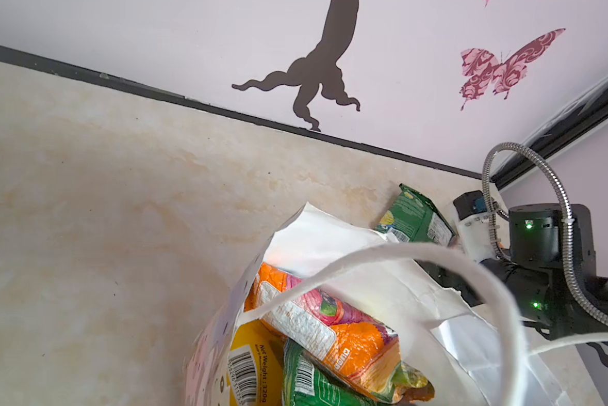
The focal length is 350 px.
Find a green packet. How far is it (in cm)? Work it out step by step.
Location: (414, 221)
Edges: (390, 207), (449, 241)
Apparent size = √((449 - 390)² + (241 - 207)²) = 68 px
Physical size ≈ 12.7 cm
Depth = focal length · physical size / apparent size = 350 · 12.7 / 68 = 65.4 cm
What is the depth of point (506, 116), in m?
0.76
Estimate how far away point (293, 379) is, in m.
0.23
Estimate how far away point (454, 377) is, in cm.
25.3
